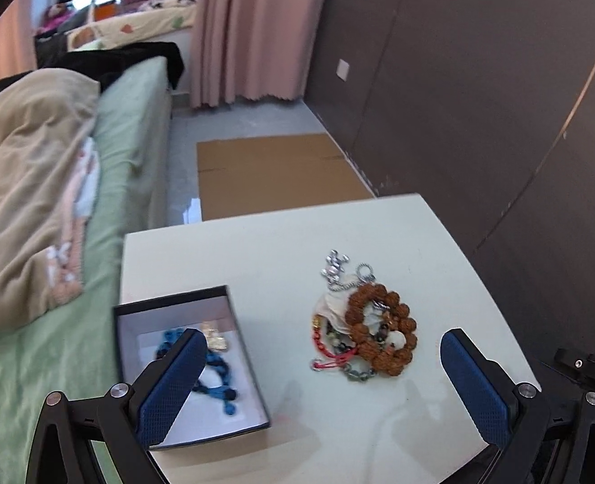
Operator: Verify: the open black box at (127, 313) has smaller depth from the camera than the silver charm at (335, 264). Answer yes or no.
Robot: Yes.
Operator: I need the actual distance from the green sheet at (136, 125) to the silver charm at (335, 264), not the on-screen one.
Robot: 534 millimetres.
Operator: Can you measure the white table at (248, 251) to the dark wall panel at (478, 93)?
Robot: 723 millimetres.
